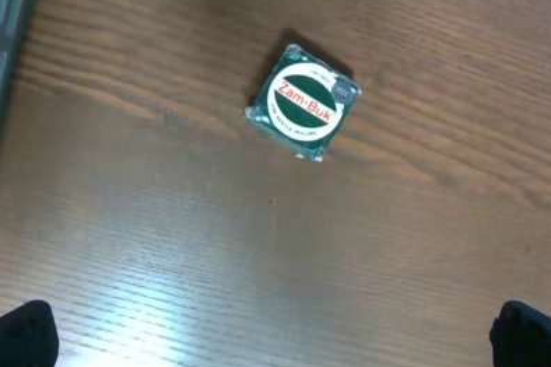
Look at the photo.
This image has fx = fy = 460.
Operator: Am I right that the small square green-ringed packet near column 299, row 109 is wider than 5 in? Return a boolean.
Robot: false
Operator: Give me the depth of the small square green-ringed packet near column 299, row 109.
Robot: The depth is 12.8 in.
